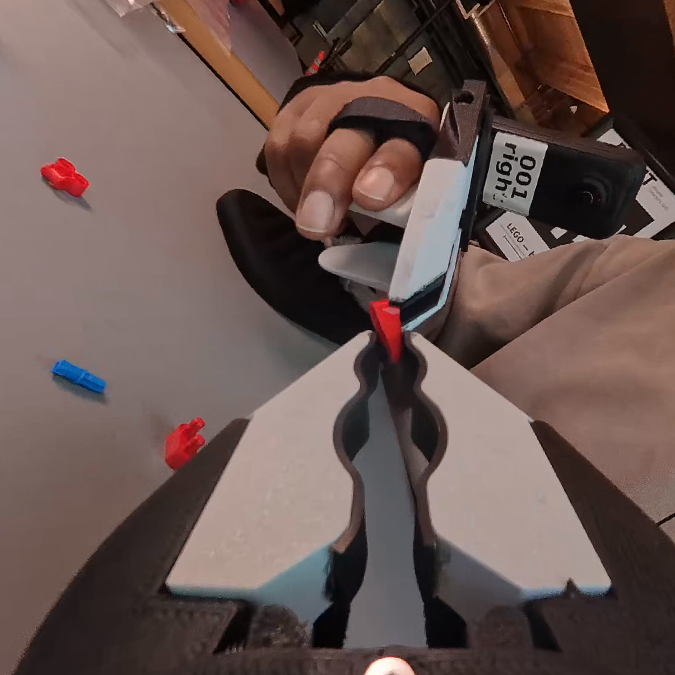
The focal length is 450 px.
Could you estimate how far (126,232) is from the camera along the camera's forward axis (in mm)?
249

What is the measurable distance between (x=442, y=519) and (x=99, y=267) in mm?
196

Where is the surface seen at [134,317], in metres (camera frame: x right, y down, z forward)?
(-0.085, -0.007, 0.210)

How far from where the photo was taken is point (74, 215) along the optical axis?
8.94 inches

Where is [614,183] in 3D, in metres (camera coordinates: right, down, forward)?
(0.143, -0.077, 0.221)

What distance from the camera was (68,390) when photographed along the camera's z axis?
6.39 inches

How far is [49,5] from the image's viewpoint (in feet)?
1.169

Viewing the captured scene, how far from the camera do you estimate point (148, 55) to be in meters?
0.454

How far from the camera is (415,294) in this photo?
0.149 m

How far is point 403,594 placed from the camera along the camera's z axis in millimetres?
220

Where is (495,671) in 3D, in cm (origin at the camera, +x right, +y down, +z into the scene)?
(1.8, 3.8, 4.6)

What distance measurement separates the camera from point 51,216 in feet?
0.704

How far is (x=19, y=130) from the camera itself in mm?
238
